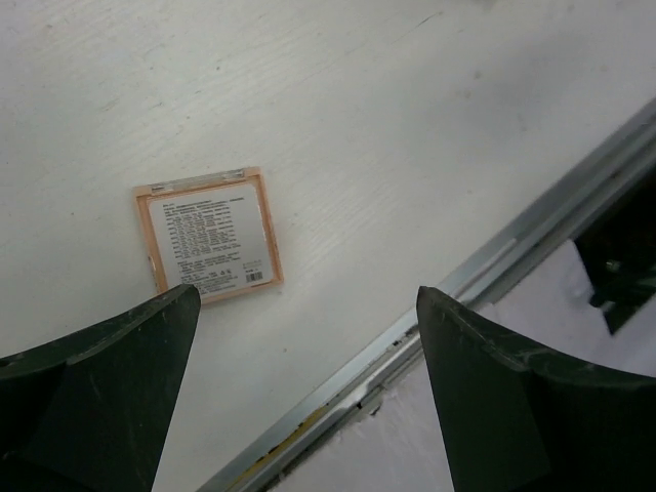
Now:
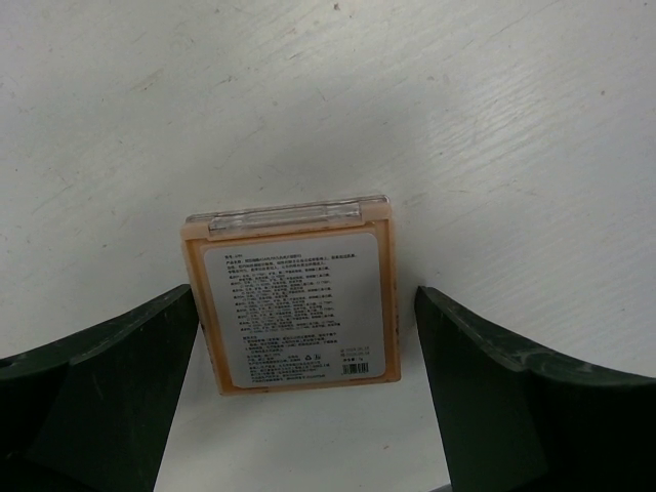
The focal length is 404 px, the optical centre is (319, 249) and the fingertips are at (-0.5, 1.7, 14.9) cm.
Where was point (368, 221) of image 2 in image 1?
[248, 176]
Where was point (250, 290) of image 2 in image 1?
[180, 227]
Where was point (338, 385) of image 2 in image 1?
[245, 292]
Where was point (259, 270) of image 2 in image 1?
[186, 212]
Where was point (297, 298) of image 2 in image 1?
[211, 230]
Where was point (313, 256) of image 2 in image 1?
[218, 201]
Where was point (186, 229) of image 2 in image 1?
[136, 189]
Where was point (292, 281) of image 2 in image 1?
[207, 218]
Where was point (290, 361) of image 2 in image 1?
[211, 277]
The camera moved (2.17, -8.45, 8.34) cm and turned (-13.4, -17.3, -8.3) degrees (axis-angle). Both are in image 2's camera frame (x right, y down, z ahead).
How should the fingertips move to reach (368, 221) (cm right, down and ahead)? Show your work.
In image 1: (248, 176)
Lens distortion: small
Corrected for the turn = (248, 176) rotated by (13.4, 17.3, 8.3) degrees = (390, 71)
Parallax in y = 71 - 221 = -150 px
Pixels from centre = 71 - 249 = -178 px
Depth = (focal length * move down - pixels from centre * move ahead) / parallax = (404 * (-8.45) - (-178) * 8.34) / (-150) = (-3413.8 - (-1484.52)) / (-150) = -1929.28 / (-150) = 12.9 cm
Right of the camera = (x - centre x) * depth / focal length = (368 - 319) * 12.9 / 404 = 1.6 cm
Down from the camera = (y - centre y) * depth / focal length = (221 - 249) * 12.9 / 404 = -0.9 cm
Offset = (right, down, depth) - fingertips = (1.6, -0.9, 12.9) - (-0.5, 1.7, 14.9) = (2.1, -2.6, -2.0) cm
Is that point where the fingertips would close? no
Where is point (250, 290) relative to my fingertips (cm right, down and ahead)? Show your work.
In image 1: (180, 227)
Lens distortion: small
Corrected for the turn = (180, 227) rotated by (13.4, 17.3, 8.3) degrees = (315, 121)
Parallax in y = 121 - 290 = -169 px
Pixels from centre = 121 - 249 = -128 px
Depth = (focal length * move down - pixels from centre * move ahead) / parallax = (404 * (-8.45) - (-128) * 8.34) / (-169) = (-3413.8 - (-1067.52)) / (-169) = -2346.28 / (-169) = 13.9 cm
Right of the camera = (x - centre x) * depth / focal length = (250 - 319) * 13.9 / 404 = -2.4 cm
Down from the camera = (y - centre y) * depth / focal length = (290 - 249) * 13.9 / 404 = 1.4 cm
Offset = (right, down, depth) - fingertips = (-2.4, 1.4, 13.9) - (-0.5, 1.7, 14.9) = (-1.9, -0.3, -1.0) cm
Is that point where the fingertips would close? maybe
